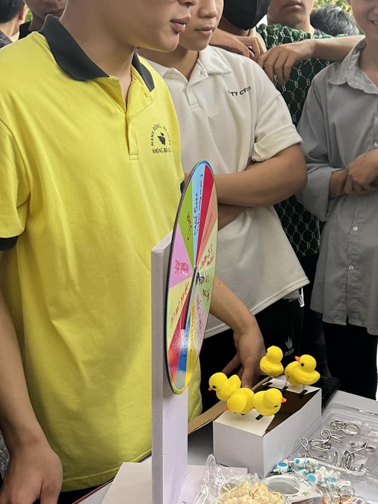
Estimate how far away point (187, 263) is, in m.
0.996
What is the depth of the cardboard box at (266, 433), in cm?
123.1
